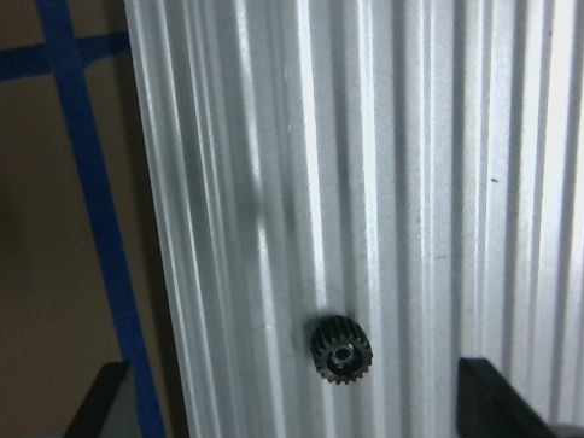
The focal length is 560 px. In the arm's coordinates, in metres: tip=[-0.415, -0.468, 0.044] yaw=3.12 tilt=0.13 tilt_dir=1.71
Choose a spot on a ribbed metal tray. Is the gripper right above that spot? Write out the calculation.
Ribbed metal tray: pixel (386, 80)
Spot straight below the gripper: (281, 303)
Error right in the image: about 0.035 m
Error up in the image: about 0.082 m
Image right, in the arm's axes = (cos(yaw), sin(yaw)) = (cos(3.12), sin(3.12)) = (-1.000, 0.022)
Image up, in the arm's axes = (-sin(yaw), cos(yaw)) = (-0.022, -1.000)
Move = error right * image right + error up * image up = 0.035 * (-1.000, 0.022) + 0.082 * (-0.022, -1.000) = (-0.037, -0.081) m
Target = tip + move = (-0.415, -0.468) + (-0.037, -0.081) = (-0.452, -0.549) m
Distance to move = sqrt((-0.037)^2 + (-0.081)^2) = 0.089 m
Lined up (within 0.02 m)? 0.089 >= 0.02, so no
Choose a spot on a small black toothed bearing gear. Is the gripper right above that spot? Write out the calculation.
Small black toothed bearing gear: pixel (340, 349)
Spot straight below the gripper: (281, 303)
Error right in the image: about 0.021 m
Error up in the image: about -0.017 m
Image right, in the arm's axes = (cos(yaw), sin(yaw)) = (cos(3.12), sin(3.12)) = (-1.000, 0.022)
Image up, in the arm's axes = (-sin(yaw), cos(yaw)) = (-0.022, -1.000)
Move = error right * image right + error up * image up = 0.021 * (-1.000, 0.022) + (-0.017) * (-0.022, -1.000) = (-0.021, 0.017) m
Target = tip + move = (-0.415, -0.468) + (-0.021, 0.017) = (-0.436, -0.451) m
Distance to move = sqrt((-0.021)^2 + 0.017^2) = 0.027 m
Lined up (within 0.02 m)? 0.027 >= 0.02, so no
